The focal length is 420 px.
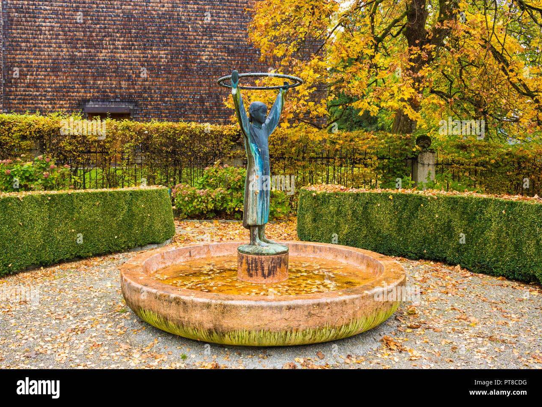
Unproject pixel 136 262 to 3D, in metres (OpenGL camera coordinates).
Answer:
(-1.85, -0.81, -5.76)

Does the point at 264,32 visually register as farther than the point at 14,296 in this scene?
Yes

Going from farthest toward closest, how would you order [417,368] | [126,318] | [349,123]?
[349,123], [126,318], [417,368]

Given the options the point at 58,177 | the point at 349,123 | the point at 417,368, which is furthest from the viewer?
the point at 349,123

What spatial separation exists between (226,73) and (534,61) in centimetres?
1150

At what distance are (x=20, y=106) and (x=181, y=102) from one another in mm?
6242

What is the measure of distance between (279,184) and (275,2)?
5.10 metres

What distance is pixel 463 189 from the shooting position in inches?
448

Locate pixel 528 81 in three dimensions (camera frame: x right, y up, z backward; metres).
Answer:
(6.71, 3.18, -10.88)

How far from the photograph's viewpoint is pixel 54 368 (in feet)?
13.6

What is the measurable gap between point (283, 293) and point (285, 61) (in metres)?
8.19

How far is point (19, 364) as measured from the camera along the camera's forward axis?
4.20 meters

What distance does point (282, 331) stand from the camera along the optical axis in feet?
13.6

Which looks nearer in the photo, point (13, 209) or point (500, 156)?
point (13, 209)

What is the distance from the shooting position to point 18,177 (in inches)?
398

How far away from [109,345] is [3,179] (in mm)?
7527

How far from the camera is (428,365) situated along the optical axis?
4259mm

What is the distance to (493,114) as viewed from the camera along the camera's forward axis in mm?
11428

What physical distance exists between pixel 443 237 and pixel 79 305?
6641 mm

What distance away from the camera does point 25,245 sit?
744 centimetres

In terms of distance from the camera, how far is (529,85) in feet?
35.8

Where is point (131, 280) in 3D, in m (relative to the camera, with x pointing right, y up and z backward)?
(-1.62, -0.90, -4.85)
